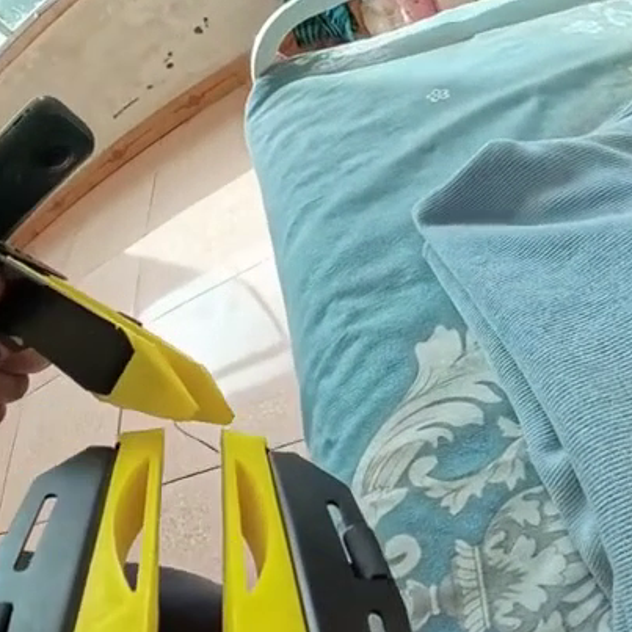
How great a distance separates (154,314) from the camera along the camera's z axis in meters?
1.49

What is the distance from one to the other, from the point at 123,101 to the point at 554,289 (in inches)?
111.08

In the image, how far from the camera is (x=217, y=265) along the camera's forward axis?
149.2cm

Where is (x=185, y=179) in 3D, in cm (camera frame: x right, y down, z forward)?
(-56.6, -65.9, 201.9)

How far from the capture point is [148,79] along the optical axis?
2.36 m

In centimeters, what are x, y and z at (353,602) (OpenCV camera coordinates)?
(1.0, 5.0, 6.9)

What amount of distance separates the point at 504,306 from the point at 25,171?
240mm

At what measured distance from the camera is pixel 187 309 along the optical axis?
4.648 feet

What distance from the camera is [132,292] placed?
1.65 m

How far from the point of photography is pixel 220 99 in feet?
8.18

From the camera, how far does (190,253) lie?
1618mm

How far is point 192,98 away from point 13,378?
8.981 ft

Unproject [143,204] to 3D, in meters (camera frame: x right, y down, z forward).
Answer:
(-0.805, -0.583, 2.084)

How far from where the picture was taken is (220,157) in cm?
199.5

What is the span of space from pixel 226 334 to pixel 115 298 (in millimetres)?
704

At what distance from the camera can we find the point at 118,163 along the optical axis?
2639 mm
